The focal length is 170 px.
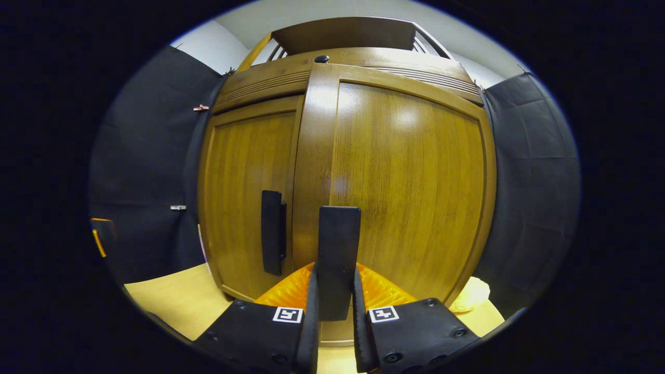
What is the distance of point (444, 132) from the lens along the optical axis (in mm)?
175

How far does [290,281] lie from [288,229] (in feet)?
0.48

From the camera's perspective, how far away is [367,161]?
179 mm

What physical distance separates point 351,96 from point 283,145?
134mm

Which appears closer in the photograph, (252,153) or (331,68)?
(331,68)

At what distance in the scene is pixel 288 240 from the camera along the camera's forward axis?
0.813ft

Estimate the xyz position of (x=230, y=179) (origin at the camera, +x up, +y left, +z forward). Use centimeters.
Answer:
(2.4, 19.3, 26.8)

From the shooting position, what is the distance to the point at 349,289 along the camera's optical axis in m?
0.11

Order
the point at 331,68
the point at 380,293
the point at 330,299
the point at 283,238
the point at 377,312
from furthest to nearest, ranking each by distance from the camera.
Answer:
the point at 283,238 → the point at 331,68 → the point at 330,299 → the point at 380,293 → the point at 377,312

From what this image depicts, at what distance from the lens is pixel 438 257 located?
0.19 m

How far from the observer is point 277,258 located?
224mm

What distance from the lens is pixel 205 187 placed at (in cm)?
28.0

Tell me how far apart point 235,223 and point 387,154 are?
0.29m

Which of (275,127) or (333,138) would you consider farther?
(275,127)

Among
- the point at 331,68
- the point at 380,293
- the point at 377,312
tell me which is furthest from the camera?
the point at 331,68

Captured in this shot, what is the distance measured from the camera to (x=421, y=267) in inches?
7.53

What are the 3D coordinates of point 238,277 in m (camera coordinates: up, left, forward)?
(-0.223, 0.218, 0.285)

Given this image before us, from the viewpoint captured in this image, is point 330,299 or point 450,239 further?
point 450,239

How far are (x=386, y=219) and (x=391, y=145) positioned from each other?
99 millimetres

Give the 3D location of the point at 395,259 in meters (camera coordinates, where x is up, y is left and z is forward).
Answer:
(-0.102, -0.081, 0.189)

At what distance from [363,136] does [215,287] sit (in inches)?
26.80

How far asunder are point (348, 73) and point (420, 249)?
28.2 centimetres

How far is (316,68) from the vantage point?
164 millimetres
